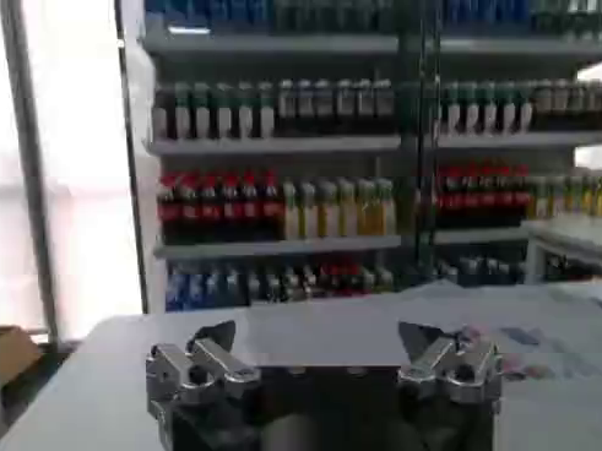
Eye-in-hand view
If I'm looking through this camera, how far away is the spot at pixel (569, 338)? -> 0.56 metres.
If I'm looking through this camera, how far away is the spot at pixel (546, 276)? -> 1.55 metres.
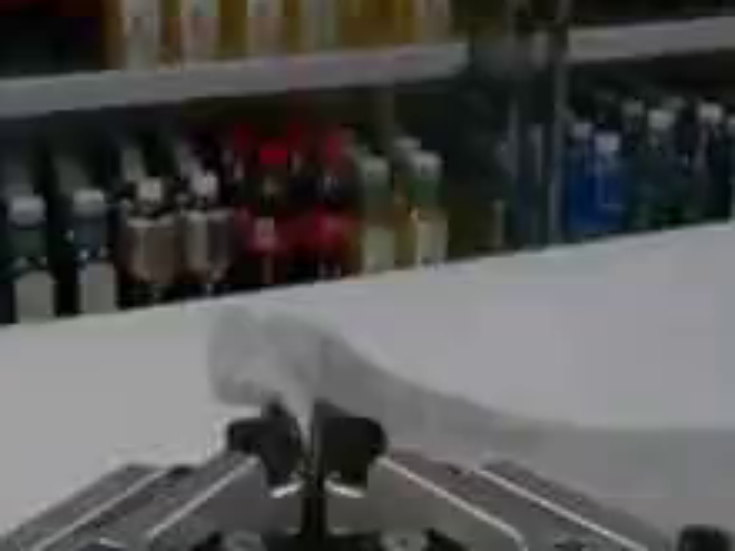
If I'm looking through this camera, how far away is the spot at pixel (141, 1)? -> 1.20 metres.
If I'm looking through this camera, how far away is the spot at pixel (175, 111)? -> 1.45 metres.
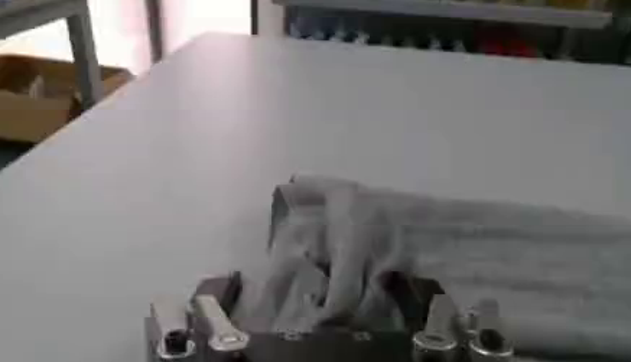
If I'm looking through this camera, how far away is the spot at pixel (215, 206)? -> 0.29 metres.
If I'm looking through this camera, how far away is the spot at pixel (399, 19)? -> 1.51 metres.
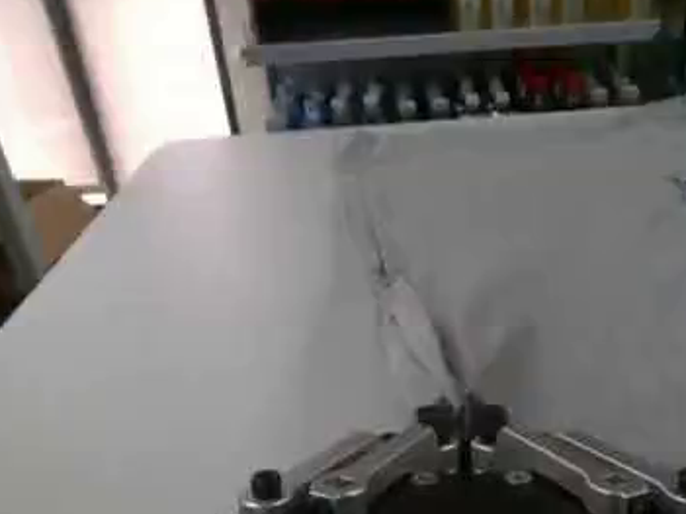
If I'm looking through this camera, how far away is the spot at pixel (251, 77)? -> 1.46 metres.
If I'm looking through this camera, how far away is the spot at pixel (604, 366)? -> 0.31 metres.
